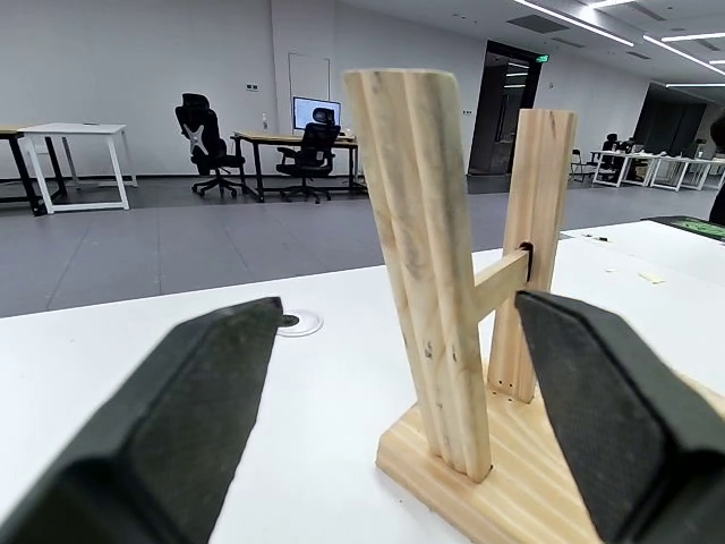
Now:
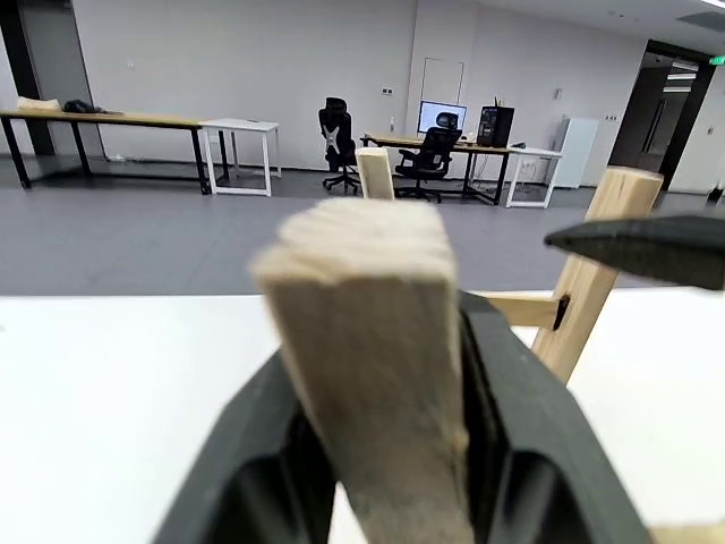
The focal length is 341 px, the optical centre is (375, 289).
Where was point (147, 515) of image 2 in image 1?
hidden
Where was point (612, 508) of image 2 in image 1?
on the gripper
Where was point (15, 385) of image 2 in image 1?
out of view
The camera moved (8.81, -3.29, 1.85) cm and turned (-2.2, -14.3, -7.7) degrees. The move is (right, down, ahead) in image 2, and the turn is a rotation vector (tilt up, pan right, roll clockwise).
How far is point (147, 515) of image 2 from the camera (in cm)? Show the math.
Match in image 1: hidden, so can't triangulate
Estimated depth ≈ 23.1 cm
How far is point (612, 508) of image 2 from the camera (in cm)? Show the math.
Match in image 1: it moves with the camera, so can't triangulate
Estimated depth ≈ 4.3 cm
